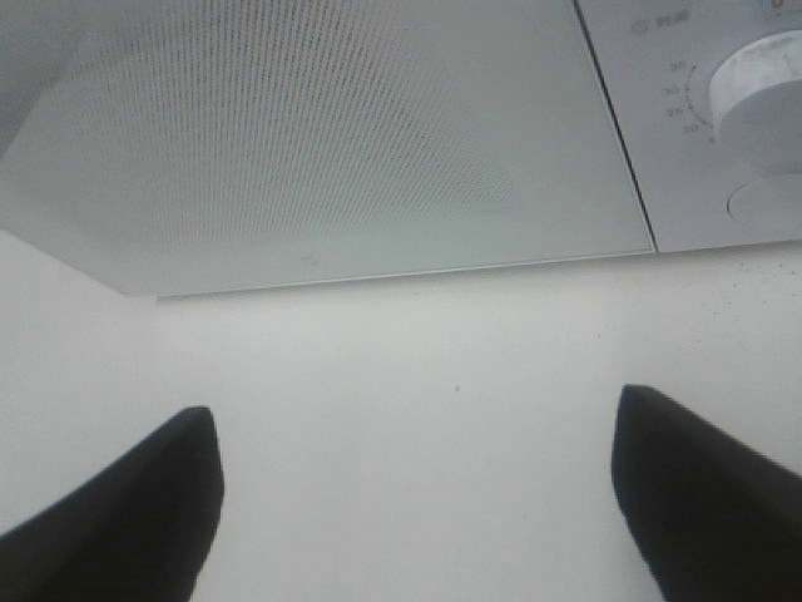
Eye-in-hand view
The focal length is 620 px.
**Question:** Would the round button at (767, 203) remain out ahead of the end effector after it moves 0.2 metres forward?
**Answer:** nope

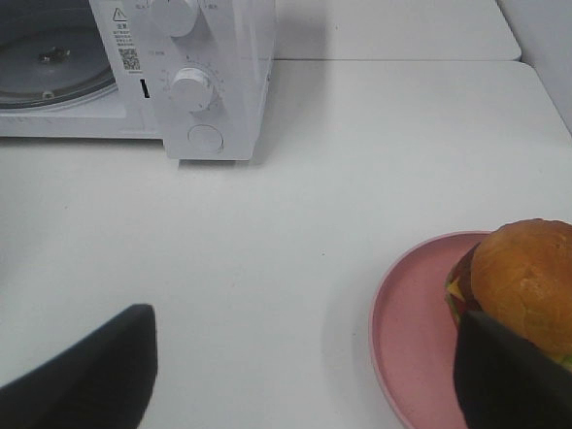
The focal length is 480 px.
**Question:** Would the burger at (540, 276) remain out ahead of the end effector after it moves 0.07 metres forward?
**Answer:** yep

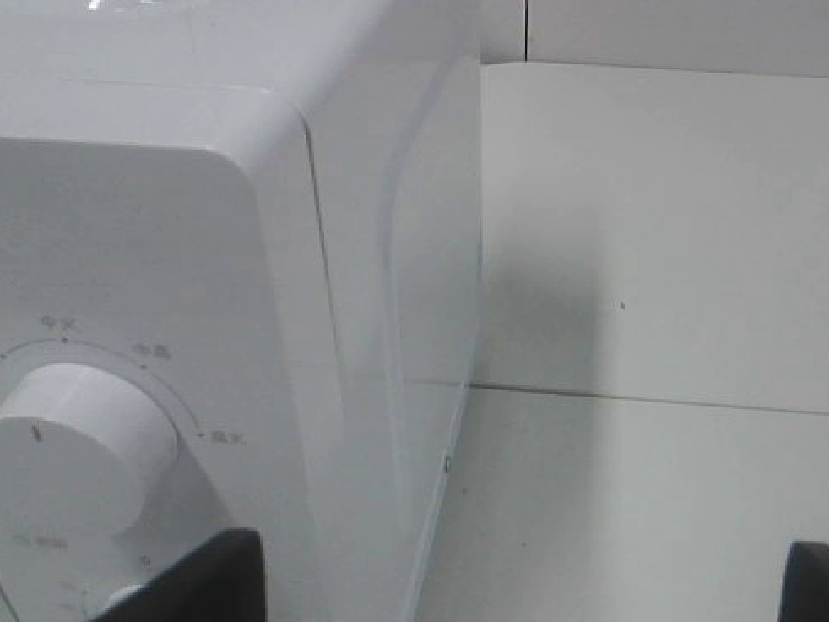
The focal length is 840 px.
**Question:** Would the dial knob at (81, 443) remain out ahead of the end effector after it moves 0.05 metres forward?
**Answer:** yep

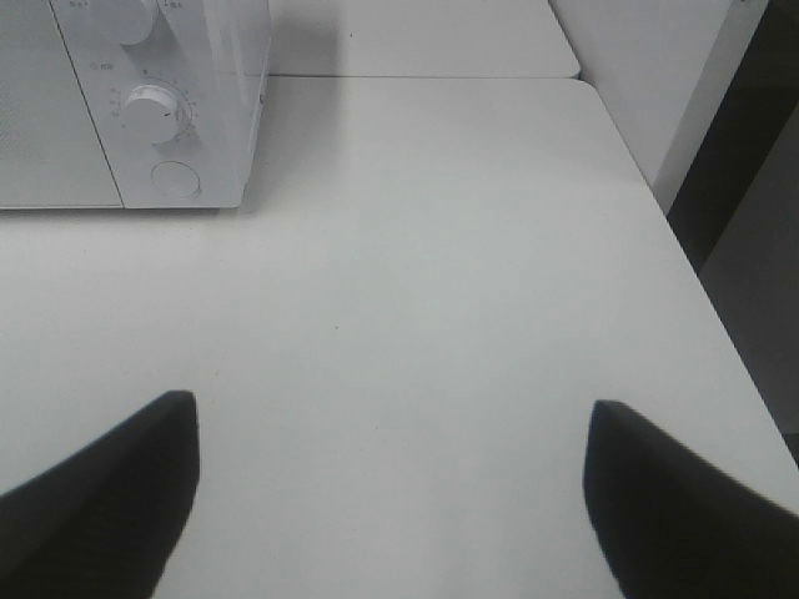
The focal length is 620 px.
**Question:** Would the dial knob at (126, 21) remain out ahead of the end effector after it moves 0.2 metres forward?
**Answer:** yep

